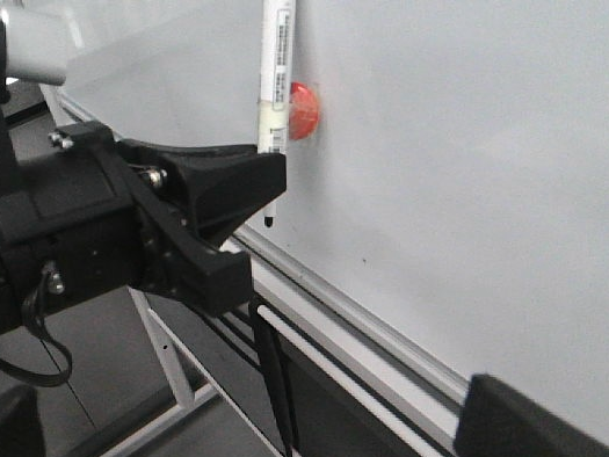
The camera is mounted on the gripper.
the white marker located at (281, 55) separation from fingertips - 20 centimeters
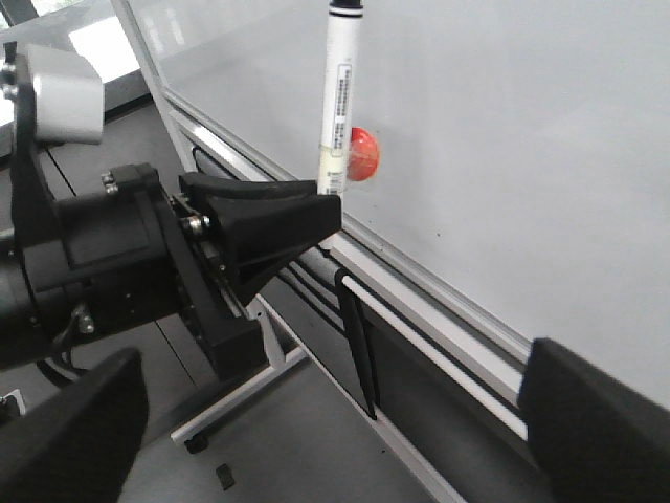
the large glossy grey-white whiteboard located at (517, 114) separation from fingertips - 17 centimeters
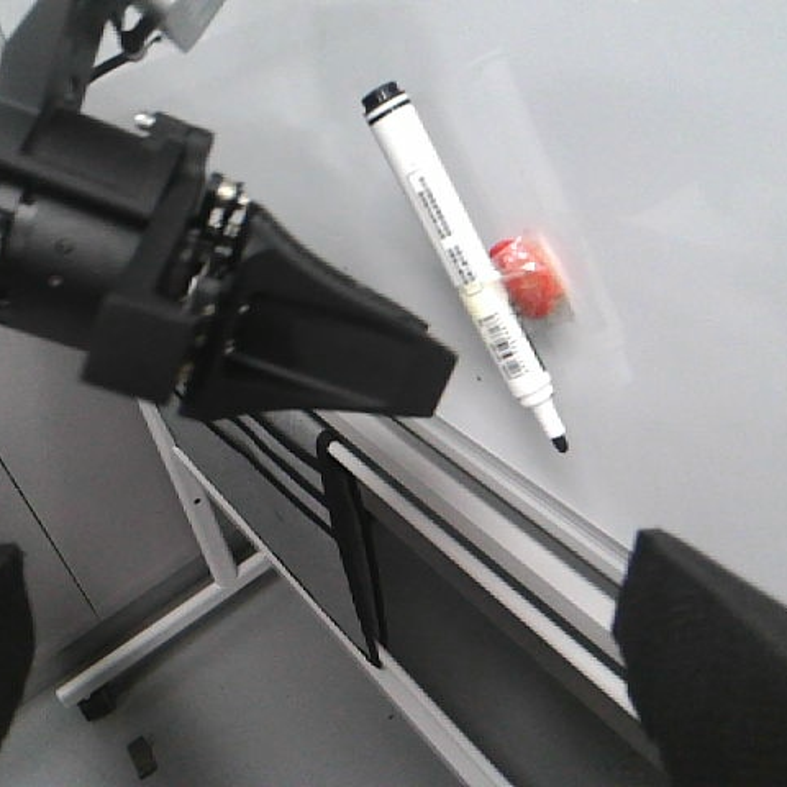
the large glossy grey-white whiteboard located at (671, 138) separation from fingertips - 16 centimeters
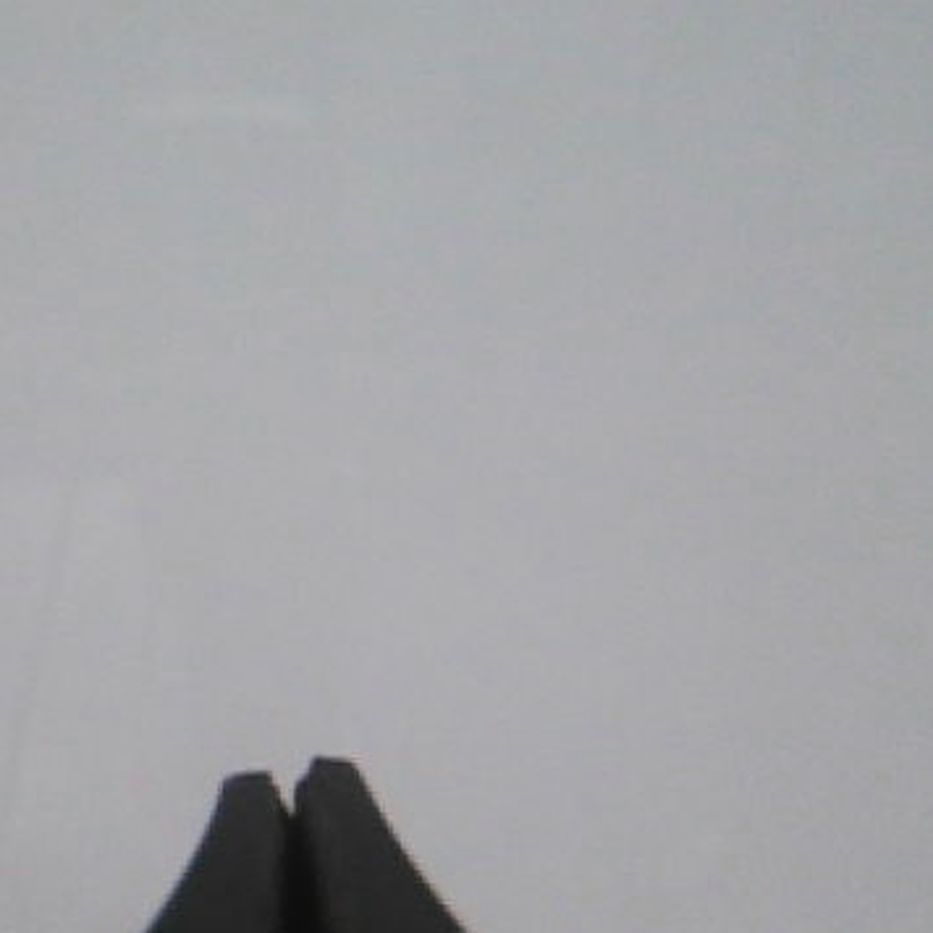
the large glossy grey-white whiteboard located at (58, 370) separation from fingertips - 18 centimeters
